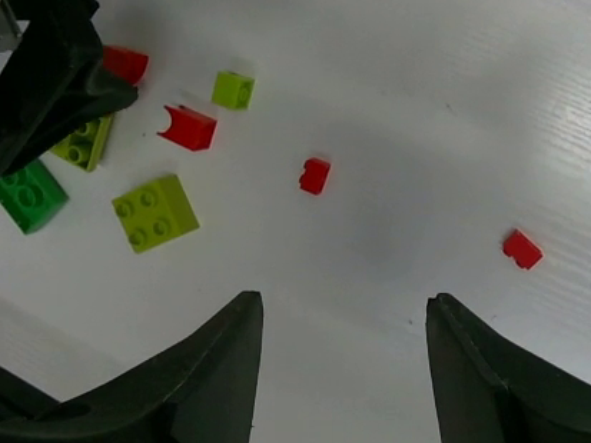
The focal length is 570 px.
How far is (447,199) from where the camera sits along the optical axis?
261 mm

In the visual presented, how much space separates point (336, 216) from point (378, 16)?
0.318ft

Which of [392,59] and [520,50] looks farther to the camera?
[392,59]

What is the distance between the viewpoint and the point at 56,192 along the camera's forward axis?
333 millimetres

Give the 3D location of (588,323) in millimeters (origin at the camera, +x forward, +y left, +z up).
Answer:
(249, -136, -48)

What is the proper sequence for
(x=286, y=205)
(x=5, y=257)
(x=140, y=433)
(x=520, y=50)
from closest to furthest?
(x=140, y=433), (x=520, y=50), (x=286, y=205), (x=5, y=257)

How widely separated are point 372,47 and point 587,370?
18.3 cm

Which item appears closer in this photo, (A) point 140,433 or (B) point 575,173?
(A) point 140,433

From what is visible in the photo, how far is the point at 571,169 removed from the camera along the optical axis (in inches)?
9.36

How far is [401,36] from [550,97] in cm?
7.2

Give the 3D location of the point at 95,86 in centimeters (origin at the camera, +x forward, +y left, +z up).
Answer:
(23.6, 8.0, 5.5)

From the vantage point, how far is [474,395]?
9.1 centimetres

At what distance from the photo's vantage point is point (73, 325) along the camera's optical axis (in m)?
0.358

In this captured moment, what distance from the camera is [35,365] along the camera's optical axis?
37.7 centimetres

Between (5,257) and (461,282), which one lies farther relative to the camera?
(5,257)

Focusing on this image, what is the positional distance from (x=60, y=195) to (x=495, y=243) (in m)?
0.241

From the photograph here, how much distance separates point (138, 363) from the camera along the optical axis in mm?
348

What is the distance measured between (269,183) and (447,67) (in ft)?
0.343

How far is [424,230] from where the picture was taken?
10.54 inches

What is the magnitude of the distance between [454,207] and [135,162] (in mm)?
174

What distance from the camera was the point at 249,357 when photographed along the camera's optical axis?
0.129m

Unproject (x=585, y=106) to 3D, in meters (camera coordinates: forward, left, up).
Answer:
(0.230, -0.125, 0.050)

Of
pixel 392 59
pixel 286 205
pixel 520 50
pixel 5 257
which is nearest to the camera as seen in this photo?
pixel 520 50
